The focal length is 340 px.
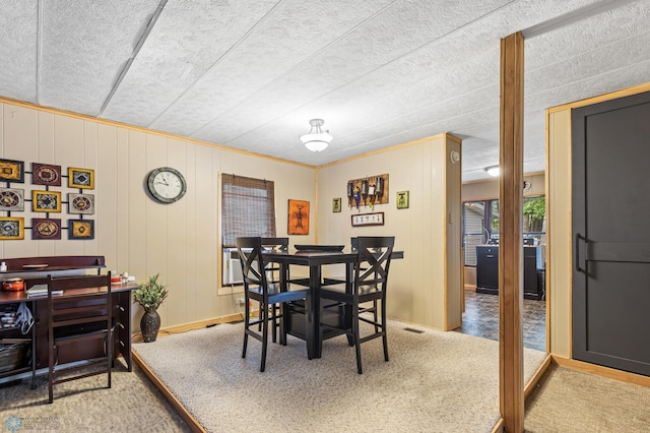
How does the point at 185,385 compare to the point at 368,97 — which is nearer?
the point at 185,385

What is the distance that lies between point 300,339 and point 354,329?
3.31ft

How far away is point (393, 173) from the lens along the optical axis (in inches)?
179

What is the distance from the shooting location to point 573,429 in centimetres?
204

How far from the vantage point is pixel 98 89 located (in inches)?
110

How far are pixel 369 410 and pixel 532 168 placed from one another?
5513 millimetres

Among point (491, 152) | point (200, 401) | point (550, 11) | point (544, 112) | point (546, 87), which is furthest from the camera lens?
point (491, 152)

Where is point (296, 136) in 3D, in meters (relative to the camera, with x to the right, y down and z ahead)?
(-0.35, -0.96, 4.08)

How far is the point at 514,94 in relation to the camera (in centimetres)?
195

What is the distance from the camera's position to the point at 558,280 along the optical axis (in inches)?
121

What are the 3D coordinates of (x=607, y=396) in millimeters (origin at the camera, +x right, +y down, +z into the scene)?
(2037, 1298, 2432)

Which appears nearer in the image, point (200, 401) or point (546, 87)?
point (200, 401)

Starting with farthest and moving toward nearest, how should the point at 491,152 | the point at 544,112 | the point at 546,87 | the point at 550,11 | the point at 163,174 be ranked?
the point at 491,152 > the point at 163,174 > the point at 544,112 > the point at 546,87 > the point at 550,11

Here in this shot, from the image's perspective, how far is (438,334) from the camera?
3736 mm

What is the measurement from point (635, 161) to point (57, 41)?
4.24m

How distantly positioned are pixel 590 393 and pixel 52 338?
385cm

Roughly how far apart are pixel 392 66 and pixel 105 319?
293 cm

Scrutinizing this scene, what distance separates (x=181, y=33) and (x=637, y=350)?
13.1 ft

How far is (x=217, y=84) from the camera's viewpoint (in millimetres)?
2732

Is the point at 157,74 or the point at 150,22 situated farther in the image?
the point at 157,74

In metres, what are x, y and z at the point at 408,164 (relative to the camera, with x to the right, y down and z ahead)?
(1.08, -0.68, 4.37)

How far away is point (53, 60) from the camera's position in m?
2.32

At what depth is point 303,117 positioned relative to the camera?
3449mm
